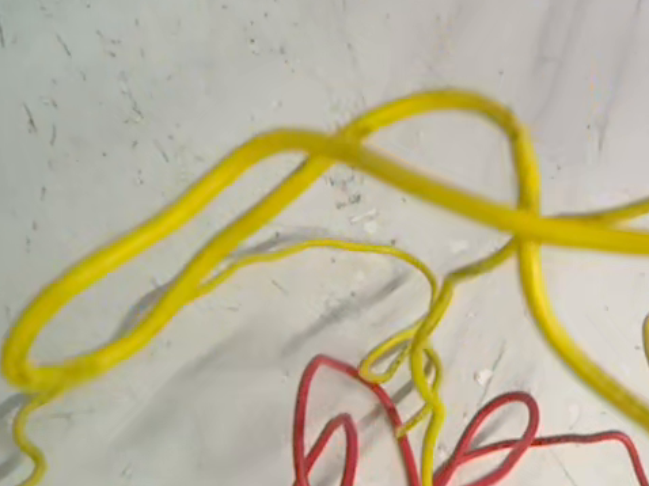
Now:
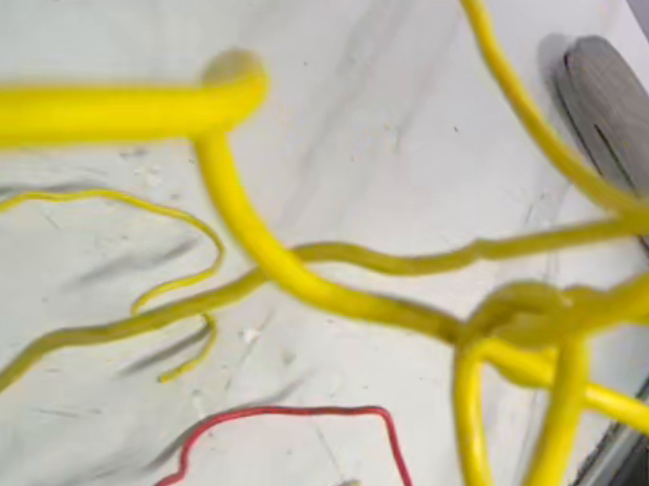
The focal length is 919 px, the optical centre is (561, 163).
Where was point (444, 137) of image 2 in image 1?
[645, 125]
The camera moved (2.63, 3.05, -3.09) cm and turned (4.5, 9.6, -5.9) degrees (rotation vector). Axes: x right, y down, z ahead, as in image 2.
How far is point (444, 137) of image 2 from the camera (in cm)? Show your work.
Same point in image 1: (645, 125)
Lens distortion: small
Corrected for the turn = (645, 125) rotated by (-4.5, -9.6, 5.9) degrees = (491, 198)
Parallax in y = 198 - 137 = 61 px
Pixels from centre = 198 - 163 = 35 px
Depth = (focal length * move down - pixels from centre * move ahead) / parallax = (919 * 3.05 - 35 * (-3.09)) / 61 = (2802.95 - (-108.15)) / 61 = 2911.1 / 61 = 47.7 cm
